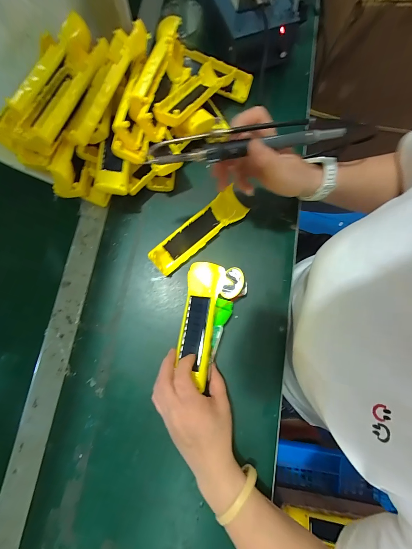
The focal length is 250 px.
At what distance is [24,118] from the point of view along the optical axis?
12.07 inches

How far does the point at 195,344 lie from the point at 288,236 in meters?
0.218

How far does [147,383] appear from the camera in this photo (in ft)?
1.138

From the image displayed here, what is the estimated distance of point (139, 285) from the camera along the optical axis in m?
0.369

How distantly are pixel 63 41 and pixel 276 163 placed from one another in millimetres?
320

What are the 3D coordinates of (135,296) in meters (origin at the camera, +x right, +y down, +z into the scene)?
(-0.104, 0.033, 0.367)

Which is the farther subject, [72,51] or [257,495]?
[72,51]

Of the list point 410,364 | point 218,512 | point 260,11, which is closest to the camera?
point 410,364

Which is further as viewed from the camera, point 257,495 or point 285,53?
point 285,53

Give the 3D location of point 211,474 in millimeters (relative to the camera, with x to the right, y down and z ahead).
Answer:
(6, 211, 261)

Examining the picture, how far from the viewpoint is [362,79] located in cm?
55.1

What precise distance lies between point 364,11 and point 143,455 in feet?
2.647

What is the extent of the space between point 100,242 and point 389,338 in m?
0.369

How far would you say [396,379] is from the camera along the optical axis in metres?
0.185

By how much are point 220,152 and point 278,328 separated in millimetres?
245

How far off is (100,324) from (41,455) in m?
0.177

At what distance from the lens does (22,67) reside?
1.178 feet

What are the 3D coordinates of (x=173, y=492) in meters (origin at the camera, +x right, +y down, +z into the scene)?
(-0.042, 0.277, 0.313)

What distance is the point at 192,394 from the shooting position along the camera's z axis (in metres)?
0.263

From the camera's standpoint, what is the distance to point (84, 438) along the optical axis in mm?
324

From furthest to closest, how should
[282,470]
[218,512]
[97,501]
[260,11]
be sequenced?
[282,470] → [260,11] → [97,501] → [218,512]

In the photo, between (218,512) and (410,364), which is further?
(218,512)

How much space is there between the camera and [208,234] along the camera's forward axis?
1.223ft
